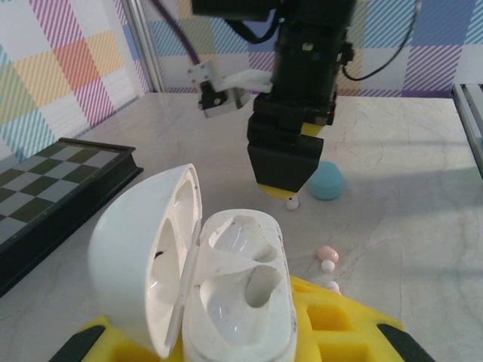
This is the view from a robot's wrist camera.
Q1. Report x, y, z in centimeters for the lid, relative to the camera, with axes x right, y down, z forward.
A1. (-1.6, 1.2, 4.9)

